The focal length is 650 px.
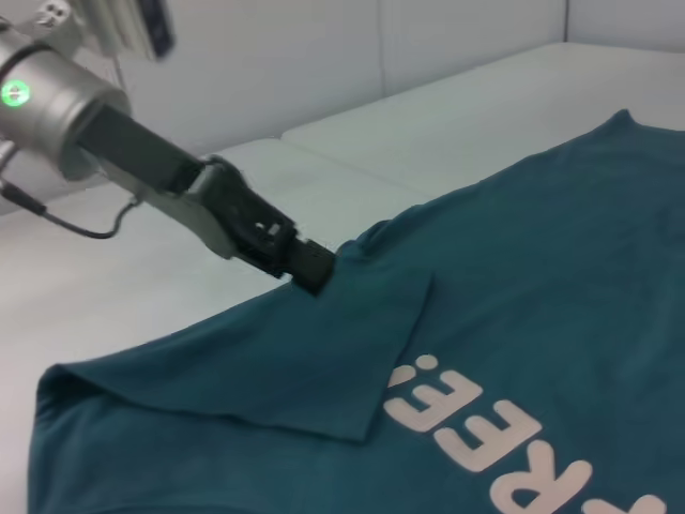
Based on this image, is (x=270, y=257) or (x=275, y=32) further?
(x=275, y=32)

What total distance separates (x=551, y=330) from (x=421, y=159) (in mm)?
365

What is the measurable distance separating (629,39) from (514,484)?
94.2 cm

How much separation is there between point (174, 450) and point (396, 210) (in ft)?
1.104

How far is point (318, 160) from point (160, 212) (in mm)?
202

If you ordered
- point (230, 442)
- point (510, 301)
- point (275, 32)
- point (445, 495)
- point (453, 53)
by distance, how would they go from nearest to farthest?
1. point (445, 495)
2. point (230, 442)
3. point (510, 301)
4. point (275, 32)
5. point (453, 53)

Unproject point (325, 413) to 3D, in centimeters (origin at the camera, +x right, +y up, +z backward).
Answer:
(-1.4, -9.1, -38.4)

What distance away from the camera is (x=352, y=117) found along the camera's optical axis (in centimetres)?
93.4

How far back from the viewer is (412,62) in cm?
101.9

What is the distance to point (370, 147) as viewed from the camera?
2.647 ft

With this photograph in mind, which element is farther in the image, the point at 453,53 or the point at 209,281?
the point at 453,53

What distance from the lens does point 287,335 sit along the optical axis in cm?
46.1

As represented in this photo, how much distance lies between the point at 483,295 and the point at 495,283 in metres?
0.018

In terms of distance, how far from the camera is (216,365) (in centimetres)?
44.1

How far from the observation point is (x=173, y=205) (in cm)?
34.5

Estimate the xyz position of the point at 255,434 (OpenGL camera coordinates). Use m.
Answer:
(-0.054, -0.101, -0.378)

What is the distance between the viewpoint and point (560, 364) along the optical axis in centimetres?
39.7

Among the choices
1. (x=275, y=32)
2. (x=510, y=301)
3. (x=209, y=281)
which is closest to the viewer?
(x=510, y=301)

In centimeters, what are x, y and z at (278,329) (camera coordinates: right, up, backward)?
(-5.1, -5.1, -46.9)

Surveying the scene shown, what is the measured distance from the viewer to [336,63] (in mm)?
945

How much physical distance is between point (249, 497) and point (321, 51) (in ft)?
2.367

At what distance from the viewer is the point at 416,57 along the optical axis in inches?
40.16

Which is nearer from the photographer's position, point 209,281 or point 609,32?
point 209,281
